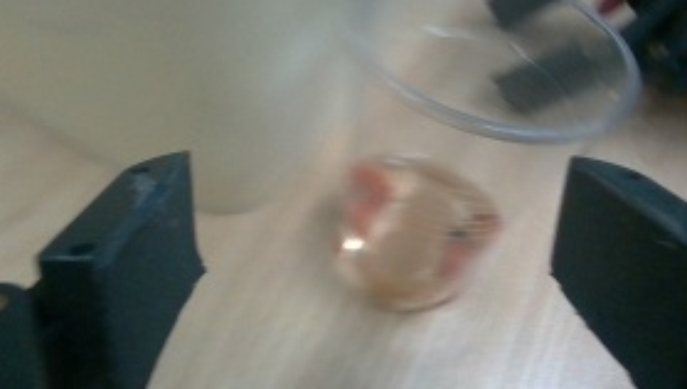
Estimate the true distance between the cream tub near (163,13) and the point at (501,338).
Answer:
That's roughly 14.8 centimetres.
Which of the point at (18,262) and the cream tub near (163,13) is at the front, depth-wise?
Answer:
It's the cream tub near (163,13).
Which of these is closer to the viewer: the point at (284,116) or the point at (139,43)?
Answer:
The point at (139,43) is nearer.
Find the depth of the point at (501,338).
Answer:
Close to 18.6 centimetres.
Along the viewing direction, how far away is the point at (402,247)?
Answer:
Close to 18.0 centimetres.
